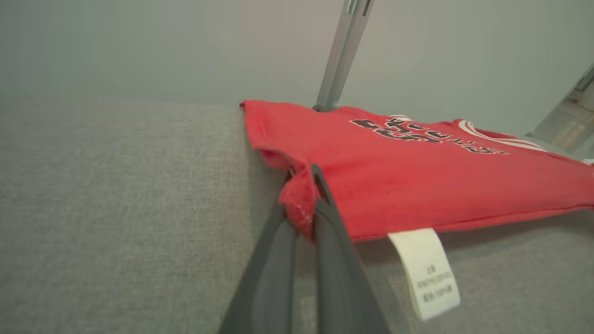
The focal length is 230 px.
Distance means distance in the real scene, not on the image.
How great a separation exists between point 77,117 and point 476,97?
3.265 feet

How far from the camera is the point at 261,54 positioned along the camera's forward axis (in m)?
0.52

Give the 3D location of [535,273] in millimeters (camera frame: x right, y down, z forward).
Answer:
(172, 84, 153)

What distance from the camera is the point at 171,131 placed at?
199 mm

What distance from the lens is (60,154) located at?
151 mm

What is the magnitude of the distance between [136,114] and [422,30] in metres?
0.66

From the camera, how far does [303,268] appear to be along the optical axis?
0.403ft

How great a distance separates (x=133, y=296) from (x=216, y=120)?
0.548 feet

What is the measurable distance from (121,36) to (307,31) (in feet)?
1.26

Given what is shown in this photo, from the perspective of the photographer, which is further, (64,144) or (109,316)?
(64,144)

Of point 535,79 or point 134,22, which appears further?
point 535,79

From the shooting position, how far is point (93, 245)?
110mm

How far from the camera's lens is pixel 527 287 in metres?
0.14

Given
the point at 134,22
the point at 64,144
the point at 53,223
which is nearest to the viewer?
the point at 53,223

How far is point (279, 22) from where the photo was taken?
0.49 meters

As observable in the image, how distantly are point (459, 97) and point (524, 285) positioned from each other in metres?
0.77

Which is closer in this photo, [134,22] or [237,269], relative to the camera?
[237,269]

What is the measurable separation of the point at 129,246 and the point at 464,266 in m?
0.20

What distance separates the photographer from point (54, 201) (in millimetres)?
123

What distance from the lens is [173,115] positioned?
0.732 ft

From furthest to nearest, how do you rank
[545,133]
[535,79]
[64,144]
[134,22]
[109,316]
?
[545,133] > [535,79] > [134,22] > [64,144] > [109,316]

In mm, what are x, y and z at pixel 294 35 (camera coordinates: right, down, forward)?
(-5, -277, 508)

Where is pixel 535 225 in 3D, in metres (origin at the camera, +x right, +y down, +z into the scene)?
(0.217, 0.062, 0.195)
